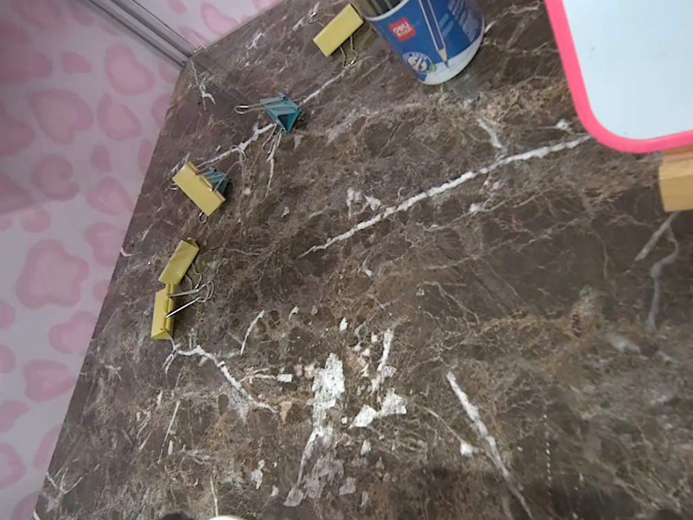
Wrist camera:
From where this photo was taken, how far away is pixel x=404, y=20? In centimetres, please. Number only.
31.5
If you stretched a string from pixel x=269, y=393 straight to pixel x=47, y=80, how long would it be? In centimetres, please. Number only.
57.6
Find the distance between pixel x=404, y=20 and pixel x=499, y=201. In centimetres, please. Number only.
13.2
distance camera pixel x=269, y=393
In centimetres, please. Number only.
38.4
